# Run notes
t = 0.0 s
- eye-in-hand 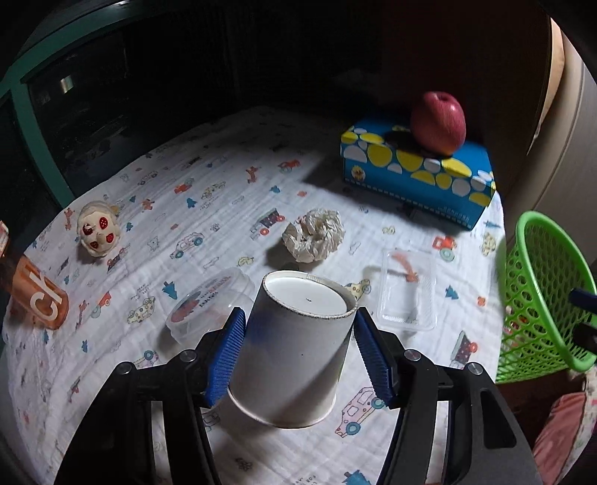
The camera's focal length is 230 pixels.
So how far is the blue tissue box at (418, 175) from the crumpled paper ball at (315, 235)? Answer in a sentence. A straight line from the blue tissue box at (418, 175) to the crumpled paper ball at (315, 235) would be 16.2 cm long.
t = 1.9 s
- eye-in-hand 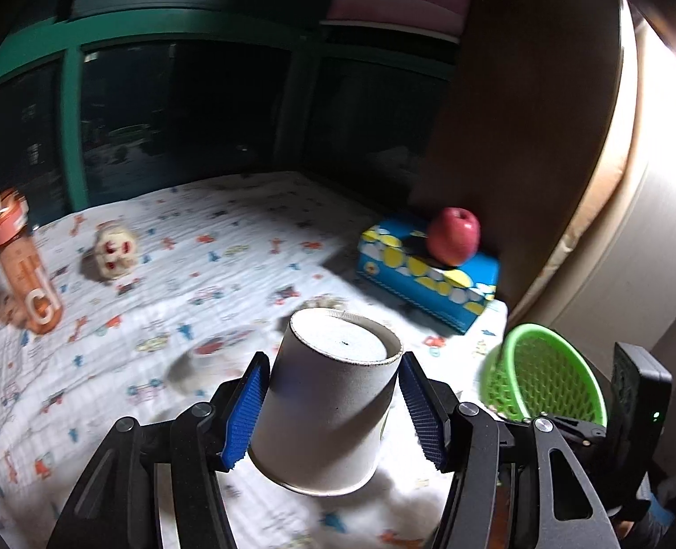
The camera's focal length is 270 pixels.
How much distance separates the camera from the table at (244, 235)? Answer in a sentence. Looking through the camera, the table at (244, 235) is about 51.2 cm away.
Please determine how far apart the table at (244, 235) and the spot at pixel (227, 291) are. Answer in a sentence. The spot at pixel (227, 291) lies at a distance from the table at (244, 235) of about 16.2 cm.
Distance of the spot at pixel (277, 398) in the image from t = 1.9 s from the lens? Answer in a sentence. The photo places the spot at pixel (277, 398) in the image from t = 1.9 s at a depth of 10.6 cm.
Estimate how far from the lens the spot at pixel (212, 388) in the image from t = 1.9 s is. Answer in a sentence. Looking through the camera, the spot at pixel (212, 388) in the image from t = 1.9 s is about 26.8 cm away.
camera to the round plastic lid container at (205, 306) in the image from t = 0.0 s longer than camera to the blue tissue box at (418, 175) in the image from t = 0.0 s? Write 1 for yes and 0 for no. 0
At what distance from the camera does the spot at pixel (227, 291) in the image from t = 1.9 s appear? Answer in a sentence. By my estimate, the spot at pixel (227, 291) in the image from t = 1.9 s is 38.9 cm from the camera.
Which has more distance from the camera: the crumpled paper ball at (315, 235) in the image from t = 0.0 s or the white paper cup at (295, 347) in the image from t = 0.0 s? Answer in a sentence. Of the two, the white paper cup at (295, 347) in the image from t = 0.0 s and the crumpled paper ball at (315, 235) in the image from t = 0.0 s, the farther is the crumpled paper ball.
